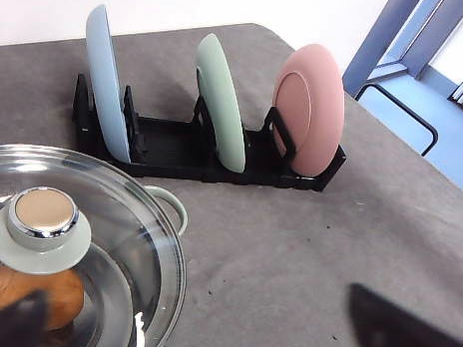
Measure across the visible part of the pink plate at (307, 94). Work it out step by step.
Physical size ≈ 17.8 cm
Edges: (295, 50), (328, 163)
Size in the image = sqrt((328 - 295)^2 + (163 - 50)^2) = 118 px
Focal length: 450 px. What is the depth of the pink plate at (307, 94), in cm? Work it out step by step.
Depth = focal length * physical size / size in the image = 450 * 17.8 / 118 = 67.9 cm
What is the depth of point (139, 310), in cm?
43.4
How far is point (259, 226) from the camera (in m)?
0.659
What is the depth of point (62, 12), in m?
0.795
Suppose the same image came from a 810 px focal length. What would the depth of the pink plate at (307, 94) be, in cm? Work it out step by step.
Depth = focal length * physical size / size in the image = 810 * 17.8 / 118 = 122.2 cm
